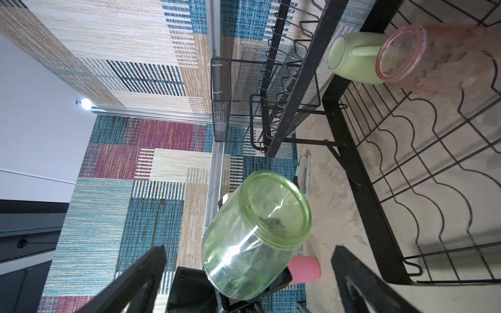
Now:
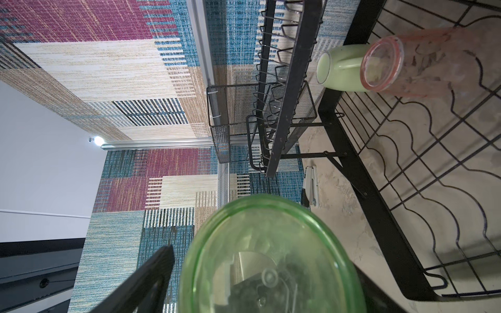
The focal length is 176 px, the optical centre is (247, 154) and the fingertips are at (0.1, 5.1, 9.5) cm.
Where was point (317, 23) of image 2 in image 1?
out of view
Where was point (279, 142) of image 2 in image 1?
[286, 122]
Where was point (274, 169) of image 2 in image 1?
[274, 151]
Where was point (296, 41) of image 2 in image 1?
[324, 11]
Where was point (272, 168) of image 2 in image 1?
[273, 149]
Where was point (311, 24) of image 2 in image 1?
out of view
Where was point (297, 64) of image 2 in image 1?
[321, 37]
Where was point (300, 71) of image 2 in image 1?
[322, 45]
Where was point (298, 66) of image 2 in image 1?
[322, 40]
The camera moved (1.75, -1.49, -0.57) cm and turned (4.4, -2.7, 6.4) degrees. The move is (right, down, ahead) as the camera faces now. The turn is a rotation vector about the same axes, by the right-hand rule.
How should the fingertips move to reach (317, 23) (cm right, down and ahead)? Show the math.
Match in image 1: out of view, so can't triangulate
Depth ≈ 16.1 cm
Right of the camera ≈ 6.4 cm
Down from the camera ≈ -11.2 cm
From the fingertips = (right, down, depth) − fingertips = (6.4, -11.2, 16.1) − (0.1, 5.1, 9.5) = (6.3, -16.3, 6.6) cm
Between the fingers? no
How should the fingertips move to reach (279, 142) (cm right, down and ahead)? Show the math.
Match in image 1: (286, 122)
Lens distortion: small
With the camera's turn undone = (286, 122) rotated by (-4.4, 2.7, -6.4) degrees = (291, 131)
Shift in x = 291 − 279 = 12 px
Pixels from centre = 291 − 247 = 44 px
Depth = (focal length × move right − pixels from centre × move ahead) ÷ shift = (176 × 1.75 − 44 × (-0.57)) ÷ 12 = (308 − (-25.08)) ÷ 12 = 333.08 ÷ 12 = 27.8 cm
Right of the camera = (x − centre x) × depth ÷ focal length = (279 − 247) × 27.8 ÷ 176 = 5.1 cm
Down from the camera = (y − centre y) × depth ÷ focal length = (142 − 154) × 27.8 ÷ 176 = -1.9 cm
From the fingertips = (right, down, depth) − fingertips = (5.1, -1.9, 27.8) − (0.1, 5.1, 9.5) = (5.0, -7.0, 18.3) cm
Between the fingers? no
